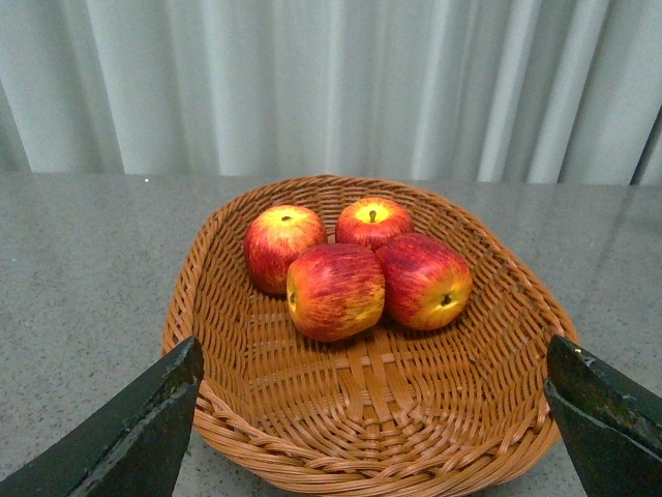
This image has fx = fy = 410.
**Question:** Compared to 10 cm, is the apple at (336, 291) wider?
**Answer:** no

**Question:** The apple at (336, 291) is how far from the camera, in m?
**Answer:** 0.264 m

